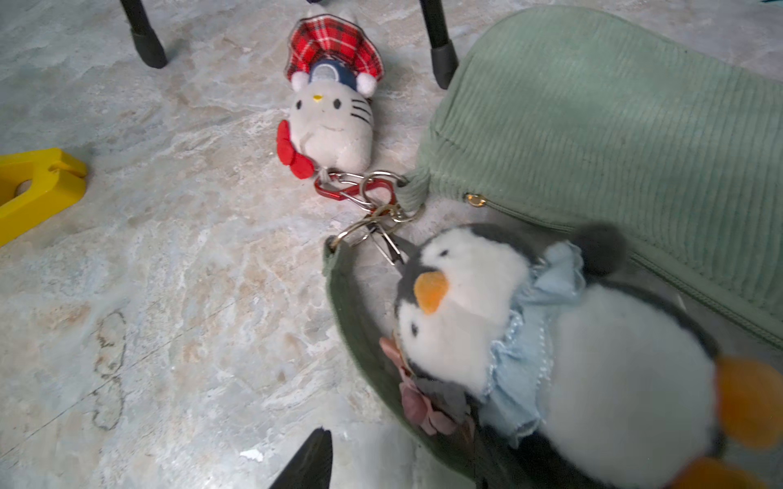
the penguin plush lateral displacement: 1.6 inches to the right
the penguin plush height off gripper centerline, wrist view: 0.8 inches up
